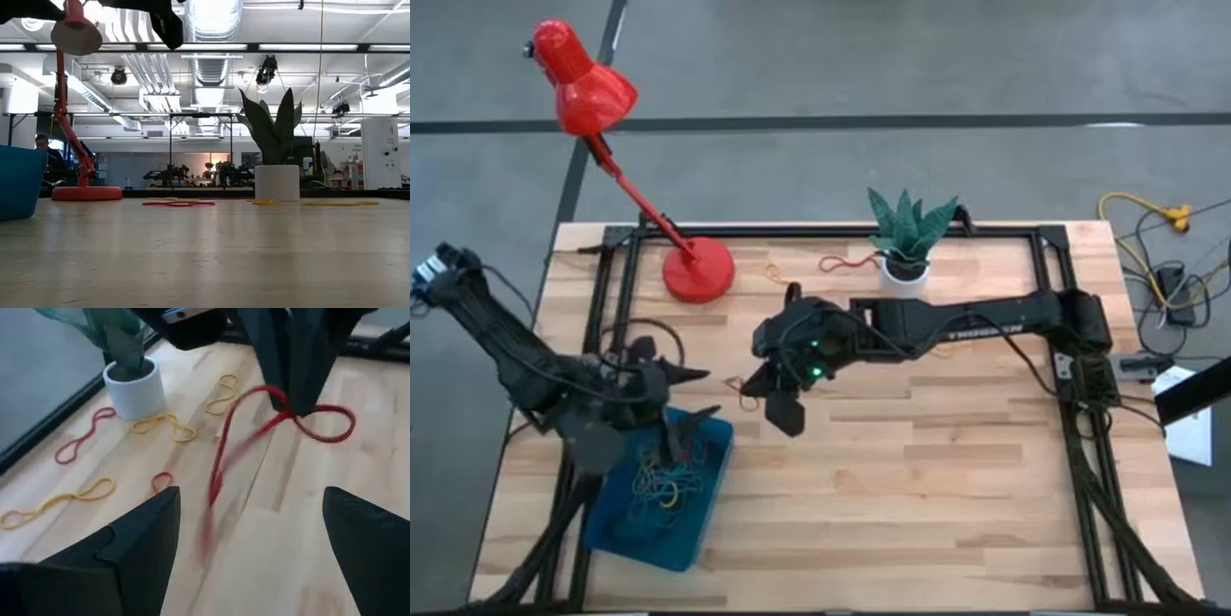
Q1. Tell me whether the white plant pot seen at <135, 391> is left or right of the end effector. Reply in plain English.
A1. Going by the photo, left.

